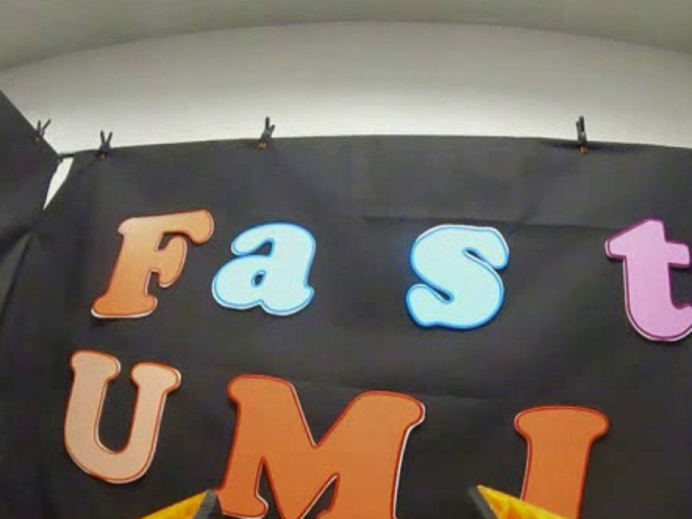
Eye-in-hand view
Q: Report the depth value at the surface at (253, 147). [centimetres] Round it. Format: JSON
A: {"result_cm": 114}
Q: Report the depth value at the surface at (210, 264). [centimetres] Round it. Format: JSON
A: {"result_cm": 100}
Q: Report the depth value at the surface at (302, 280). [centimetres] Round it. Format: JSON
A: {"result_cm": 94}
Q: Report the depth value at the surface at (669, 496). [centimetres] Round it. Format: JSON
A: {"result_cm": 62}
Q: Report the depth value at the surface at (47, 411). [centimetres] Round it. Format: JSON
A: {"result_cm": 90}
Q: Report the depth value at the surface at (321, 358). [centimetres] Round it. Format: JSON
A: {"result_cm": 86}
